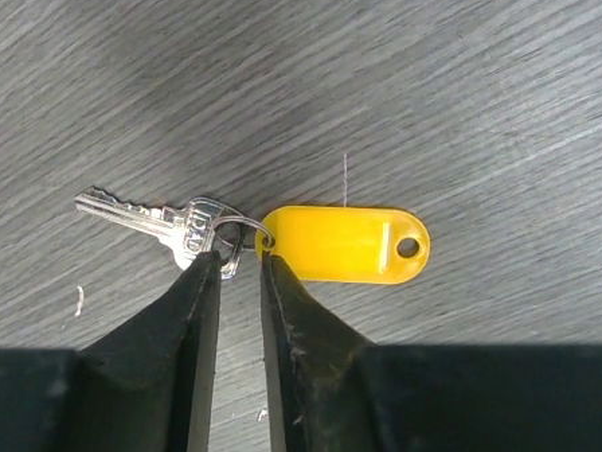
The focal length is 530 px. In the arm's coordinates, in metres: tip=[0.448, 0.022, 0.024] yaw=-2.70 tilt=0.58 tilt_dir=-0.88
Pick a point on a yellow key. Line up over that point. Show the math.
Yellow key: pixel (329, 244)
Spot straight below the gripper: (244, 254)
Offset right in the image: about 0.025 m
Offset up in the image: about 0.006 m
Image right, in the arm's axes = (cos(yaw), sin(yaw)) = (cos(-2.70), sin(-2.70)) = (-0.904, -0.427)
Image up, in the arm's axes = (-sin(yaw), cos(yaw)) = (0.427, -0.904)
Move = offset right * image right + offset up * image up = 0.025 * (-0.904, -0.427) + 0.006 * (0.427, -0.904) = (-0.020, -0.016) m
New position = tip + move = (0.448, 0.022) + (-0.020, -0.016) = (0.428, 0.006) m
Distance to move = sqrt((-0.020)^2 + (-0.016)^2) = 0.026 m
Already lined up (within 0.02 m)? 0.026 >= 0.02, so no
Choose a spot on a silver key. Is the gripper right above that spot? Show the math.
Silver key: pixel (187, 230)
Spot straight below the gripper: (244, 254)
Offset right in the image: about -0.017 m
Offset up in the image: about 0.007 m
Image right, in the arm's axes = (cos(yaw), sin(yaw)) = (cos(-2.70), sin(-2.70)) = (-0.904, -0.427)
Image up, in the arm's axes = (-sin(yaw), cos(yaw)) = (0.427, -0.904)
Move = offset right * image right + offset up * image up = -0.017 * (-0.904, -0.427) + 0.007 * (0.427, -0.904) = (0.018, 0.001) m
New position = tip + move = (0.448, 0.022) + (0.018, 0.001) = (0.466, 0.023) m
Distance to move = sqrt(0.018^2 + 0.001^2) = 0.018 m
Lined up (within 0.02 m)? 0.018 < 0.02, so yes
